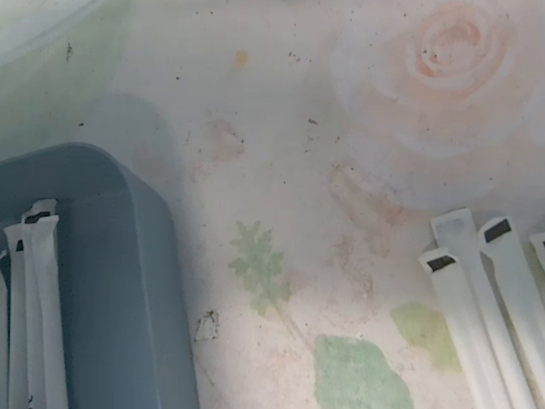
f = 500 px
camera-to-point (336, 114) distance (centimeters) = 20.5
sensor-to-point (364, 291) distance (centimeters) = 19.4
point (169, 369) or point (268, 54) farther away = point (268, 54)
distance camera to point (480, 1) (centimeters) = 19.6
